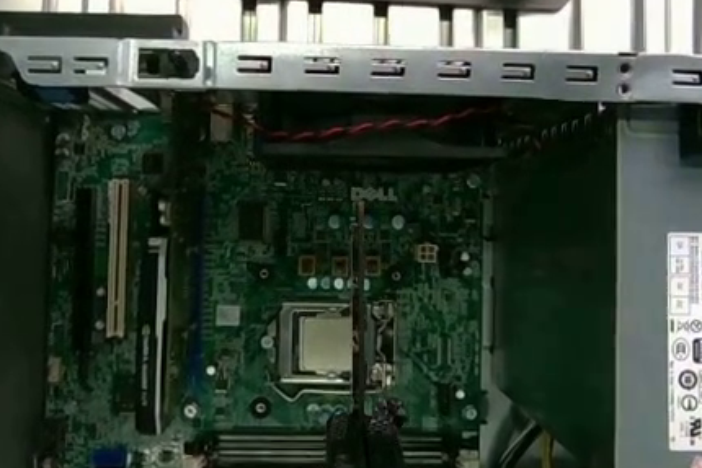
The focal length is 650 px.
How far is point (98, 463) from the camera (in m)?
0.356
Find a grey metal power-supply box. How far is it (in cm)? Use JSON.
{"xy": [666, 339], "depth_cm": 23.1}
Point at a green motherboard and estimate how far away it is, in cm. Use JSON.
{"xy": [204, 325], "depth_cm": 36.6}
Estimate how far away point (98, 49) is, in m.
0.211
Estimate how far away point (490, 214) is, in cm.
38.3
